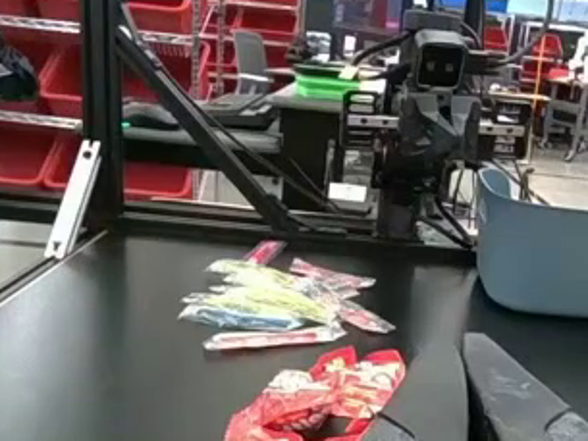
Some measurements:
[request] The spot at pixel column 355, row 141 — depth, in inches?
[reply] 24.1 inches.
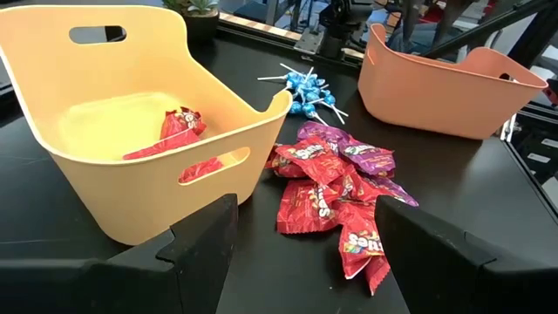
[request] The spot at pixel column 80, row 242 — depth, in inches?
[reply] 9.5 inches.
